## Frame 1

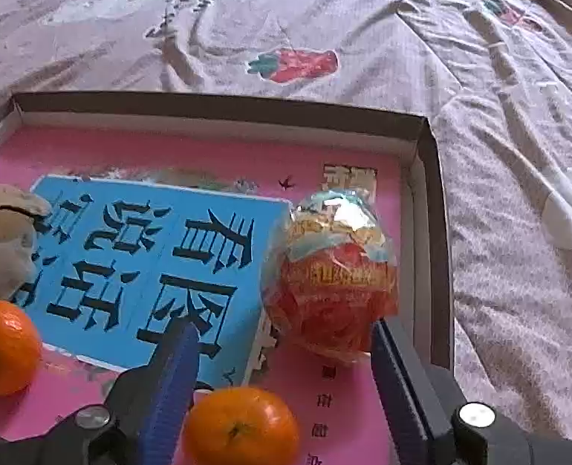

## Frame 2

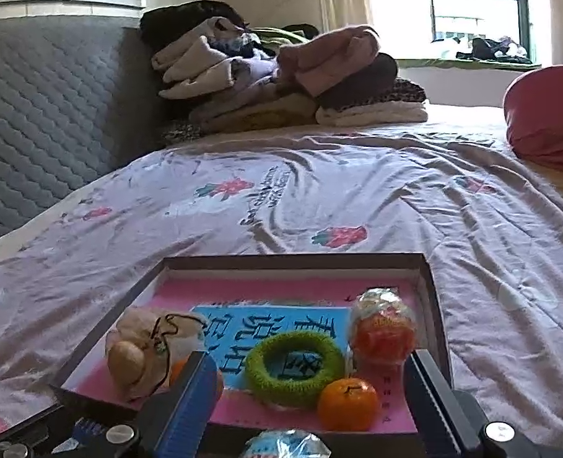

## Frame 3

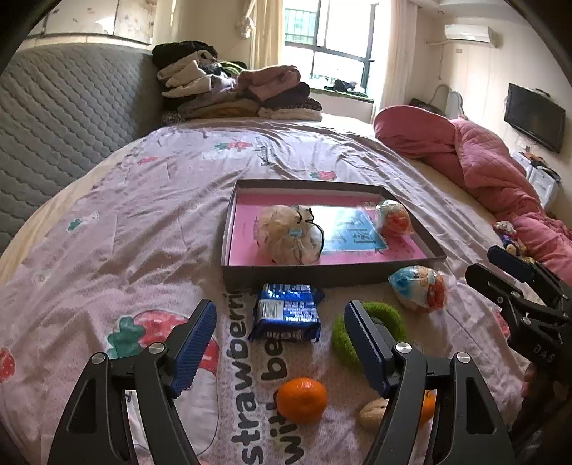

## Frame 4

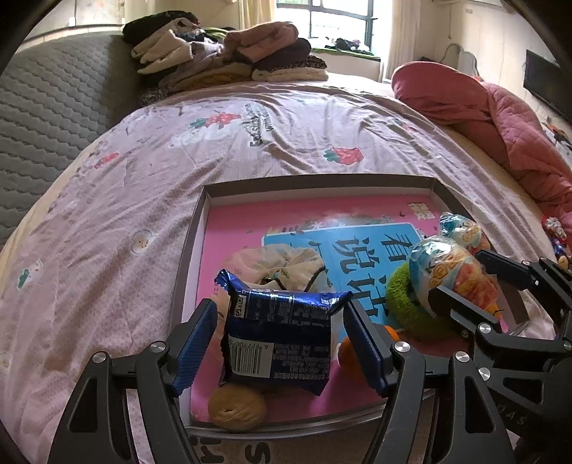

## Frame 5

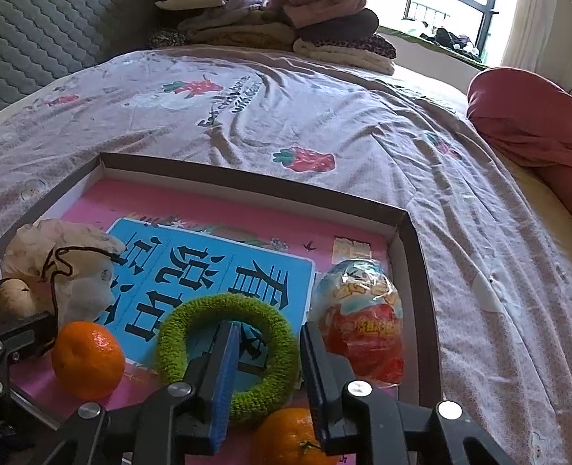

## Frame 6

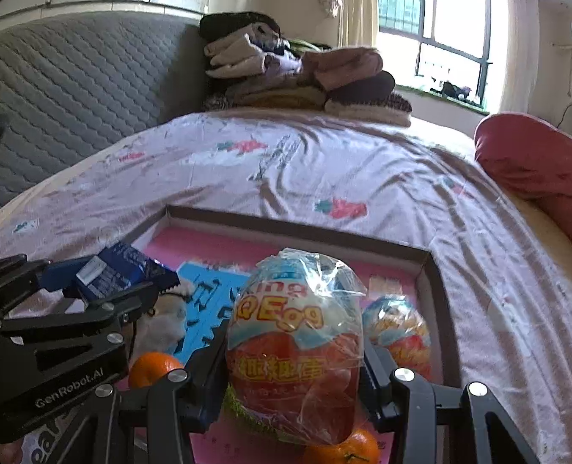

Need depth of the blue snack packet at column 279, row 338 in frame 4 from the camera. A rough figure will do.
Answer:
Approx. 10 cm.
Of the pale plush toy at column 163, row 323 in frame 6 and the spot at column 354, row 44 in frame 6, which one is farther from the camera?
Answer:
The spot at column 354, row 44 in frame 6.
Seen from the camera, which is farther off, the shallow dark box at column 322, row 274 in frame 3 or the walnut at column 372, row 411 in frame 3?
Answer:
The shallow dark box.
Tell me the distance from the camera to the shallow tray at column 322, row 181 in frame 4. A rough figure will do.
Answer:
Approx. 24 cm.
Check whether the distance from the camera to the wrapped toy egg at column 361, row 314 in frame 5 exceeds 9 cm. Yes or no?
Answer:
Yes.
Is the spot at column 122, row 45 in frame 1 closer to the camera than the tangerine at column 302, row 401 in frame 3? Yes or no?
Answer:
No.
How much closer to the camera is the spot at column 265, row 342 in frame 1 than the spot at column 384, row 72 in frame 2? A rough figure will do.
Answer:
99 cm.
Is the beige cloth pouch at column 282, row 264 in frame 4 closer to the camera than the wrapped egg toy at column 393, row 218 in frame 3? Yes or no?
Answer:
Yes.
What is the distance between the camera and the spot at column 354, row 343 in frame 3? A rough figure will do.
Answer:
Approx. 10 cm.
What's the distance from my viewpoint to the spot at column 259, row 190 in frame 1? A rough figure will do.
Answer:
Approx. 25 cm.
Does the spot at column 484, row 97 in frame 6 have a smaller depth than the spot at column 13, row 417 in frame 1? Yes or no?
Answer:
No.
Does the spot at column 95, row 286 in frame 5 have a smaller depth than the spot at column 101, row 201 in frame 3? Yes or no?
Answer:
Yes.
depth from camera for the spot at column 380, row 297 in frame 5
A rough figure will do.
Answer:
Approx. 14 cm.
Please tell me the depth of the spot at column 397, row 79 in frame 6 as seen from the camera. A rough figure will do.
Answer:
Approx. 232 cm.
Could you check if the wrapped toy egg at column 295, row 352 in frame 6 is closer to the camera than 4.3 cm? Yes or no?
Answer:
No.
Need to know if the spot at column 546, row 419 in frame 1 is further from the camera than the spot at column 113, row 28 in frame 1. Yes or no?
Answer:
No.
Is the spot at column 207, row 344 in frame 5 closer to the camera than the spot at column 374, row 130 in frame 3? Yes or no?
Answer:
Yes.
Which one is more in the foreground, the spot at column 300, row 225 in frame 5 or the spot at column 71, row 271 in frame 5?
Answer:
The spot at column 71, row 271 in frame 5.
